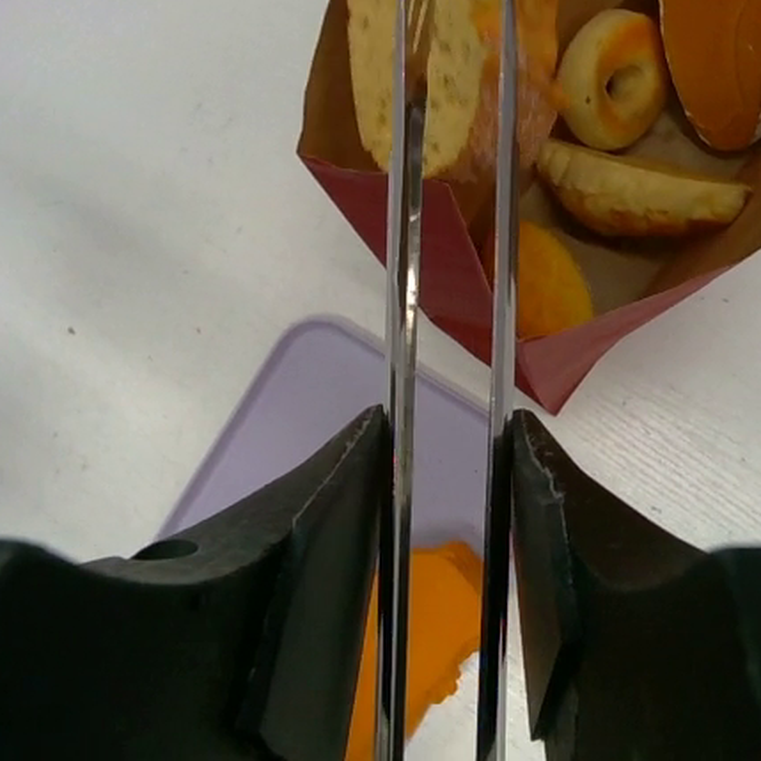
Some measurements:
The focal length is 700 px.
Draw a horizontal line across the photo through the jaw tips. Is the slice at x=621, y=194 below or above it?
above
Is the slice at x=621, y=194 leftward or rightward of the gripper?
right
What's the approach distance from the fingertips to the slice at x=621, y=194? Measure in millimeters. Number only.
252
